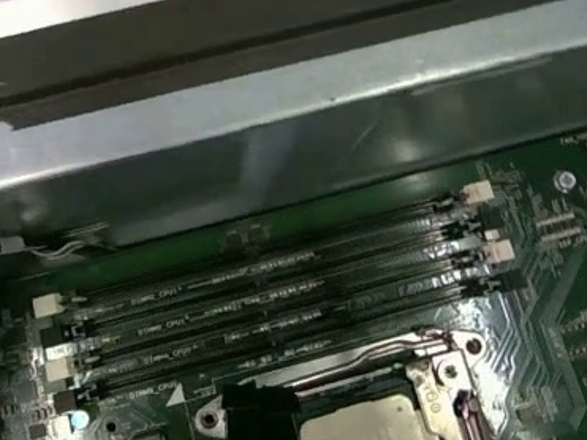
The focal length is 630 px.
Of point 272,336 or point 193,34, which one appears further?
point 272,336

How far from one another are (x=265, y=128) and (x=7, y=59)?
1.31 inches

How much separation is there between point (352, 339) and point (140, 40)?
0.166 m

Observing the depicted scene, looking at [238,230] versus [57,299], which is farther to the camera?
[238,230]

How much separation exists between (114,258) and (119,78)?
5.97 inches

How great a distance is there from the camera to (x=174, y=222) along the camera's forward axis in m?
0.203

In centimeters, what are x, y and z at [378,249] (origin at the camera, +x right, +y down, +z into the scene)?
(3.0, 1.0, 22.8)

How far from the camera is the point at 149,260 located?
0.719 feet

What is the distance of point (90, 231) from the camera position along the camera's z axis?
0.192 m

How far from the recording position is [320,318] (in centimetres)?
22.3

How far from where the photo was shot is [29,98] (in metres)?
0.073

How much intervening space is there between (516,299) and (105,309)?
0.145 m

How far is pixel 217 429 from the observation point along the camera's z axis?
214mm

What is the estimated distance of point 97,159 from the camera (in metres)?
0.074

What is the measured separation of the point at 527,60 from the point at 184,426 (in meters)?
0.173

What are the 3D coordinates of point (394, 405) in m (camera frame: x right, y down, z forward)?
(0.033, 0.061, 0.216)

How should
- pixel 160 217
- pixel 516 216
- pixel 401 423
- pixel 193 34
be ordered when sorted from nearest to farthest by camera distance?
1. pixel 193 34
2. pixel 160 217
3. pixel 401 423
4. pixel 516 216

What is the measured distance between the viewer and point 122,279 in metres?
0.216

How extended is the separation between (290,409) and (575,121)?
0.149 m

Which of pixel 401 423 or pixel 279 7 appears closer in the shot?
pixel 279 7

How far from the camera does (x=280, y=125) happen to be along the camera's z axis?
3.15 inches

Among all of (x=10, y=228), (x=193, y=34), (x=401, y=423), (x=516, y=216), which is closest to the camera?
(x=193, y=34)

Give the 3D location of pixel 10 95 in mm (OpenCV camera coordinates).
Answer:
(-35, -15, 73)
